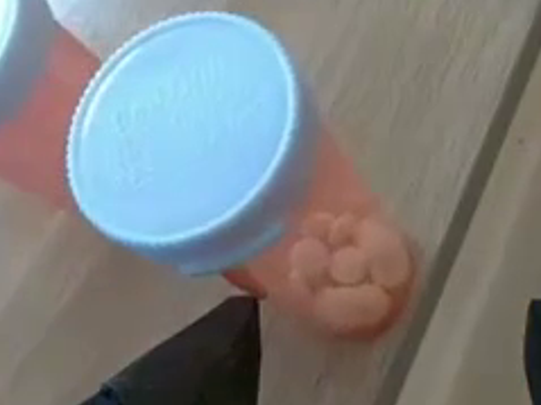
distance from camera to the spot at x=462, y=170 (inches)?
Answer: approx. 4.8 inches
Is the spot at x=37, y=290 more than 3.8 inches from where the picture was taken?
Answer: yes
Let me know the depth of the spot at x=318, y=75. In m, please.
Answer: approx. 0.140 metres
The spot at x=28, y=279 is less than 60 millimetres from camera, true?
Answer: no
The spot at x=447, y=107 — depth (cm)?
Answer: approx. 12.6 centimetres
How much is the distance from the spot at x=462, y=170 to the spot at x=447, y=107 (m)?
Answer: approx. 0.012 metres
